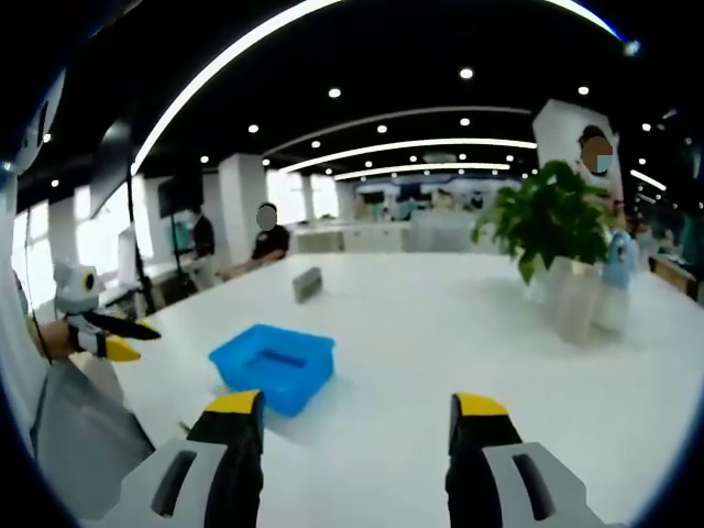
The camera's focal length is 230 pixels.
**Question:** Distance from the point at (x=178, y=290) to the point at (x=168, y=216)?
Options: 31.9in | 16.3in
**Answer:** 31.9in

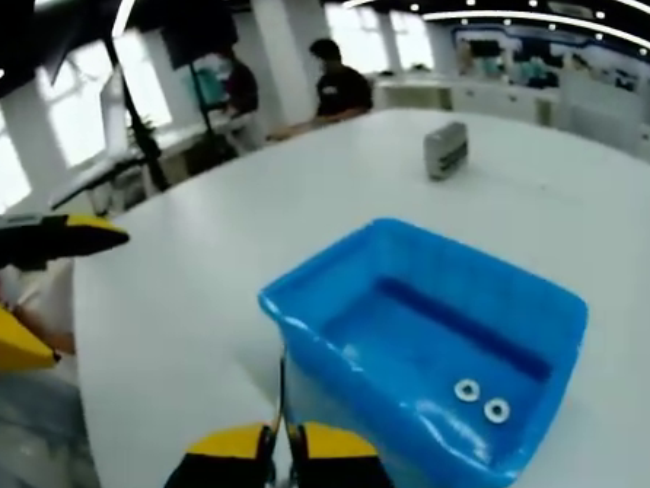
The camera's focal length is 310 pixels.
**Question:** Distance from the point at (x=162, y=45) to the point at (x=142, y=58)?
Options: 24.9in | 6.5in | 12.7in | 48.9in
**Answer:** 12.7in

